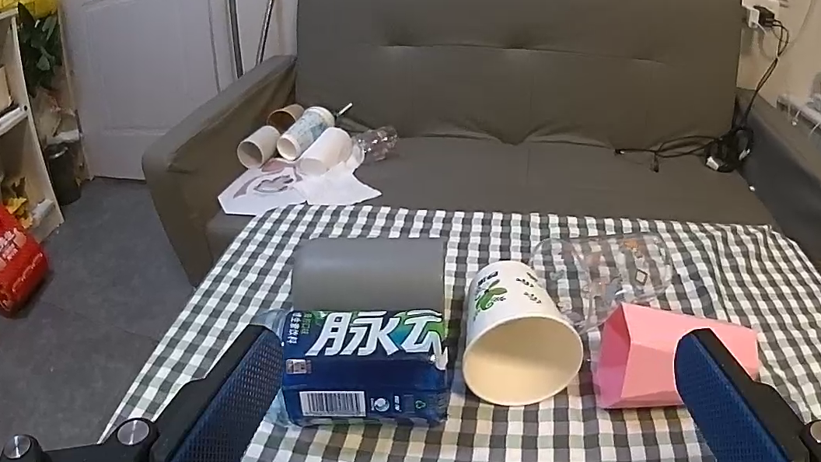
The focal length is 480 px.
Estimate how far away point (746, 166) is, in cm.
104.7
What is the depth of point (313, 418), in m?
0.23
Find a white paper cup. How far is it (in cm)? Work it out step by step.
Location: (523, 351)
Edge pixels: (461, 371), (555, 305)
Apparent size = √((555 − 461)² + (371 − 305)²) = 115 px
True size ≈ 6.7 cm
Depth = focal length × true size / apparent size = 480 × 6.7 / 115 = 28.0 cm
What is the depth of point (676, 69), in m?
1.09
